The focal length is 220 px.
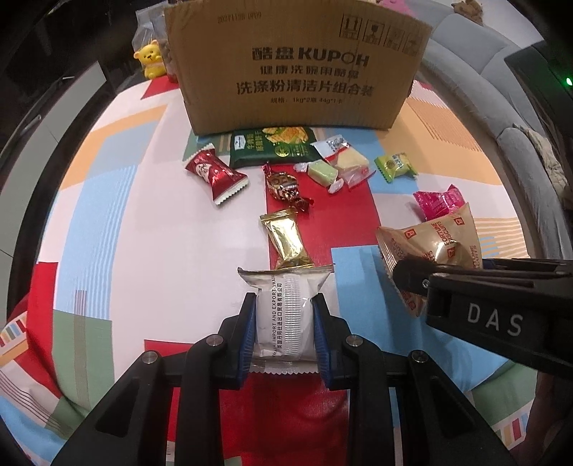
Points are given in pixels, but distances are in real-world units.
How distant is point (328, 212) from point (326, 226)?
0.045 feet

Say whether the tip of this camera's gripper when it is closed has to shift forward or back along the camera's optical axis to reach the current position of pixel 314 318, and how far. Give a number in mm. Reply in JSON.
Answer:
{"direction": "back", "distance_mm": 34}

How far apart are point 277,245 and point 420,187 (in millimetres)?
165

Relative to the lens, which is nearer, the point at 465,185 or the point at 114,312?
the point at 114,312

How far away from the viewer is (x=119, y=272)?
0.153 m

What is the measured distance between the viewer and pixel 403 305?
0.150m

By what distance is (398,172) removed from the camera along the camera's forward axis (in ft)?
0.623

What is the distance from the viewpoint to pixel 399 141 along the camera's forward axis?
0.724 feet

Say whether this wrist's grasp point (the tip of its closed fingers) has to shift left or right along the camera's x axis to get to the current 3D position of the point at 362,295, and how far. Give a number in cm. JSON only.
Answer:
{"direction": "right", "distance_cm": 5.8}

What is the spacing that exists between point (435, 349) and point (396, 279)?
89 mm

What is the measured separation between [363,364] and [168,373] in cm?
6.9

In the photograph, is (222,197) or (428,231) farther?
(222,197)

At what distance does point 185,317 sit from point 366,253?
14.6cm

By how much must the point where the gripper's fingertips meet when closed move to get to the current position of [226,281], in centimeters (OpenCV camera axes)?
(-4.2, -0.7, 2.4)

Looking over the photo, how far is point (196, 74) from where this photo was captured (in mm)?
134

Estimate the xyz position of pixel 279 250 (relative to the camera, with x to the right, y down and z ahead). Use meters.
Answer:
(-0.003, 0.004, 0.155)

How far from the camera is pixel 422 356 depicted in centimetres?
6.2

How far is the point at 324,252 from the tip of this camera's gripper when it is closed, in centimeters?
5.4

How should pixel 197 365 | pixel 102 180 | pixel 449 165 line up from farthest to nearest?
1. pixel 449 165
2. pixel 102 180
3. pixel 197 365

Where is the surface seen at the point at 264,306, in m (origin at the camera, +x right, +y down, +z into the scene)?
(-0.009, 0.029, 0.100)

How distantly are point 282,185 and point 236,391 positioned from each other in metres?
0.157

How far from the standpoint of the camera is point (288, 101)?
0.180 meters

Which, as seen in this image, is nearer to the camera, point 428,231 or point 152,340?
point 428,231

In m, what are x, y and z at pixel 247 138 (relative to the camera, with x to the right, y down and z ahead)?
(-0.035, -0.101, 0.193)

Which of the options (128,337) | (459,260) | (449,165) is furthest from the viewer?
(449,165)

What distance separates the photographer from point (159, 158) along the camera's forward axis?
20.0 cm

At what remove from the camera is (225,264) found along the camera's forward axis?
0.523 feet
